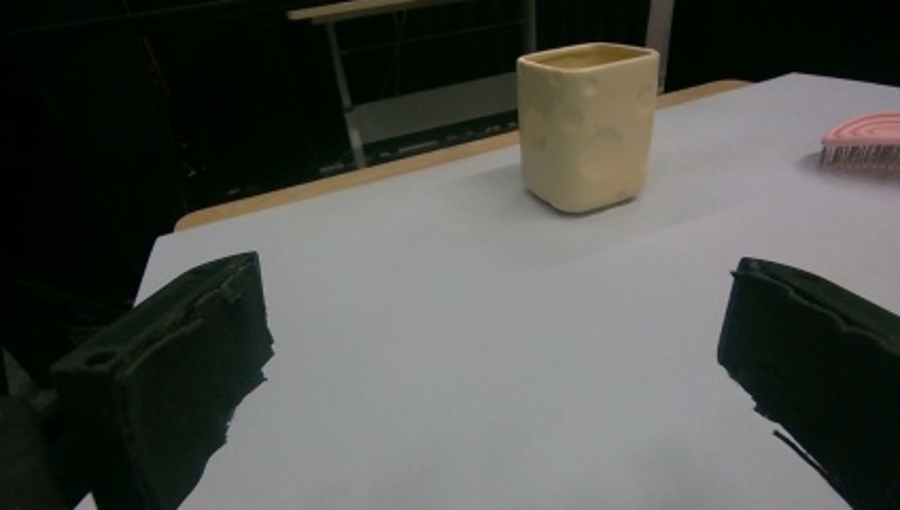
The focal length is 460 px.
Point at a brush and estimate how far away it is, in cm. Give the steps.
Location: (860, 143)
Edges: (859, 117), (859, 168)
Apparent size = 168 − 117 = 51 px
Actual size ≈ 4.3 cm
Distance = focal length × actual size ÷ apparent size = 460 × 4.3 ÷ 51 = 38.8 cm
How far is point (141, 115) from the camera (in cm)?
120.8
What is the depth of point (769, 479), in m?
0.177
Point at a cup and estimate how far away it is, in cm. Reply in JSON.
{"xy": [586, 81], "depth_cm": 30.4}
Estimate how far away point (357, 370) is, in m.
0.250
